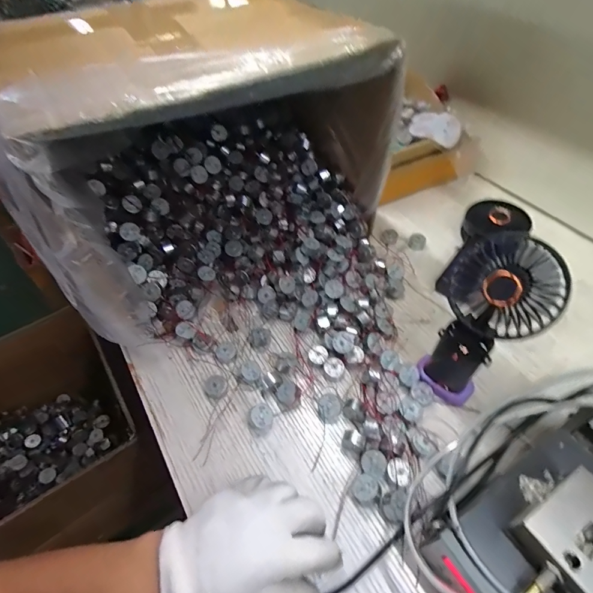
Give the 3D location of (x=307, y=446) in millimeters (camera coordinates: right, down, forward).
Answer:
(10, 152, 359)

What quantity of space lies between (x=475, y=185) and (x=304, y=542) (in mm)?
560

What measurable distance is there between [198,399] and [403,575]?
24.9 cm

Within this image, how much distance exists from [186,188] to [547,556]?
0.532 meters

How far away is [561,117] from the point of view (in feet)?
1.957

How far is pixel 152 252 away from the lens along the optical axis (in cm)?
47.1

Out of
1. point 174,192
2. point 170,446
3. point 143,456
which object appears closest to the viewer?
point 170,446

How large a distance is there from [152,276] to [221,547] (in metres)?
0.301

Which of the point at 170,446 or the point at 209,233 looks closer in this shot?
the point at 170,446

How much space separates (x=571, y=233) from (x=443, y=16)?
0.588 meters

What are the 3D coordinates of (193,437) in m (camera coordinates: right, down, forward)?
(-0.107, 0.146, 0.369)

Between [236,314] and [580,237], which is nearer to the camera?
[236,314]

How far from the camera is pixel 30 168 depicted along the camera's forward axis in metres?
0.243

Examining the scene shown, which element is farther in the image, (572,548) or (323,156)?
(323,156)

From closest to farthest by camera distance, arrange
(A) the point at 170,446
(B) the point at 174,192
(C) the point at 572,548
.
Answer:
(C) the point at 572,548 < (A) the point at 170,446 < (B) the point at 174,192

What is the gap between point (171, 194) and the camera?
51.0 cm

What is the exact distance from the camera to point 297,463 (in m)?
0.350

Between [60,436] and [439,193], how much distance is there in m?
0.759

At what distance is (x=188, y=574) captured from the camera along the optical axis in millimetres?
246

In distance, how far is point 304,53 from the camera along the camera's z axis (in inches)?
12.71

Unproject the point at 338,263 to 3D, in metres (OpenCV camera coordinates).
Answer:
(0.056, -0.044, 0.486)

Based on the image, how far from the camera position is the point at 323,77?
13.18 inches

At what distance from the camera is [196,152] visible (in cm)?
51.0
